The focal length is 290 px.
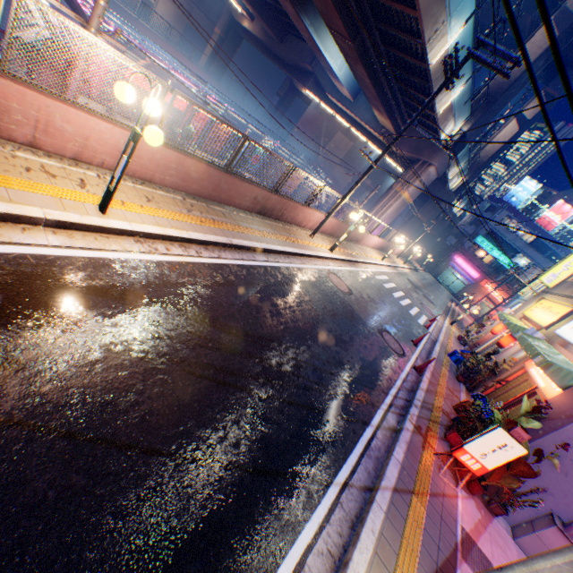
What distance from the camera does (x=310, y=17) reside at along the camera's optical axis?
18000 millimetres

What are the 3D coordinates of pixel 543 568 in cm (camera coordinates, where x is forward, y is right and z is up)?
(318, 285, -314)

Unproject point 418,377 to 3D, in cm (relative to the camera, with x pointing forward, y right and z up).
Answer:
(1047, 483, -332)

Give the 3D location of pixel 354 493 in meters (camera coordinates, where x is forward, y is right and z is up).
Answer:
(4.72, 1.13, -3.41)

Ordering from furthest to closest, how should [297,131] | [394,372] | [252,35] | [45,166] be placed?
[297,131] → [252,35] → [394,372] → [45,166]

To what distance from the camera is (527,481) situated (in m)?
6.61

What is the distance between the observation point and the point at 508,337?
1460cm

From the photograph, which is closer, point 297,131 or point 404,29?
point 404,29

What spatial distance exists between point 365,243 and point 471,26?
42.8ft

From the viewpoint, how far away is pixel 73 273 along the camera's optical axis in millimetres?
4250

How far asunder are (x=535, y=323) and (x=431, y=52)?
556 inches

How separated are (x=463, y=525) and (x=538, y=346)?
22.4ft

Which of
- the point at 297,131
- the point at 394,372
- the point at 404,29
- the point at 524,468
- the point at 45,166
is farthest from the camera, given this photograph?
the point at 297,131

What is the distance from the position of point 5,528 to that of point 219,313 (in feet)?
12.7

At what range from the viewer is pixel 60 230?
15.2 feet

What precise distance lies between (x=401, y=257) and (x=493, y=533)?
109 ft

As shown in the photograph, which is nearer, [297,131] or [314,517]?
[314,517]

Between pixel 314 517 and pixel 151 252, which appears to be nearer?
pixel 314 517

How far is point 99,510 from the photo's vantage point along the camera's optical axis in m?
2.65

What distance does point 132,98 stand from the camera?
4.42m

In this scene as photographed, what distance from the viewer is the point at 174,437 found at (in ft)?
11.6

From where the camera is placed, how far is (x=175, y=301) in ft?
17.1

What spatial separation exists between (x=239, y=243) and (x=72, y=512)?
6.57 meters
